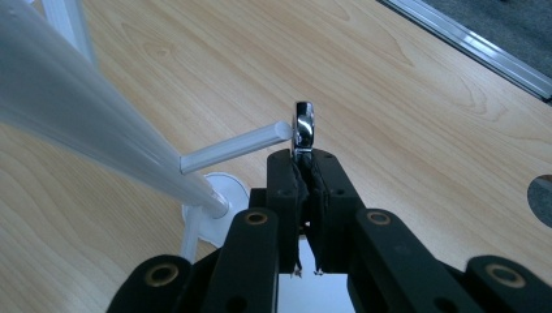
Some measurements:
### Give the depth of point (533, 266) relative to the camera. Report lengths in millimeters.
Somewhere near 235 millimeters.

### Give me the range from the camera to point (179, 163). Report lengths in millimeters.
The camera is 116 millimeters from point (179, 163).

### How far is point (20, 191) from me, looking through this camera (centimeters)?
The camera is 26 centimeters from point (20, 191).

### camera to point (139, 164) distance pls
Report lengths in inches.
The depth is 4 inches.

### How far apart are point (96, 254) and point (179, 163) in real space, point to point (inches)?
About 7 inches.

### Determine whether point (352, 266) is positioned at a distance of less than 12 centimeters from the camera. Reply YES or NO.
YES.

